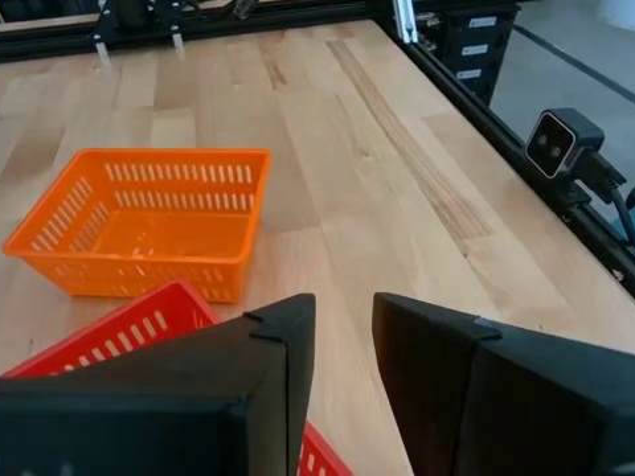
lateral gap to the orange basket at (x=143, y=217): left by 14.9 cm
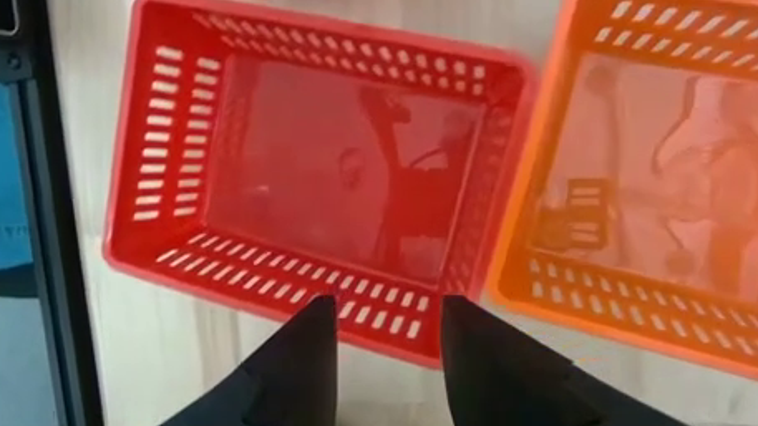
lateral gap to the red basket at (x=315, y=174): left by 2.5 cm
